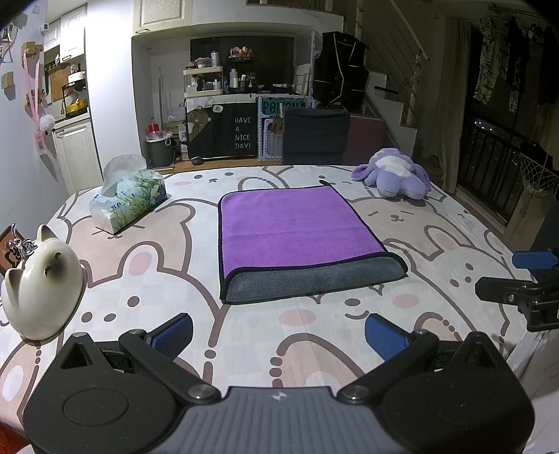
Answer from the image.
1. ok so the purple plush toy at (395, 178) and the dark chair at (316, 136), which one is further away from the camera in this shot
dark chair
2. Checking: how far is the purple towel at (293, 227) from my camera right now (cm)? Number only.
49.8
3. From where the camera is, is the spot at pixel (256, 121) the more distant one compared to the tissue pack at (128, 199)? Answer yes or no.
yes
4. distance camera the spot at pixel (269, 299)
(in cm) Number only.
36.4
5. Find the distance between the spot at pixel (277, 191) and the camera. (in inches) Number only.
24.1
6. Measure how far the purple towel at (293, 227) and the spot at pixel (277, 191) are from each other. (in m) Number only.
0.156
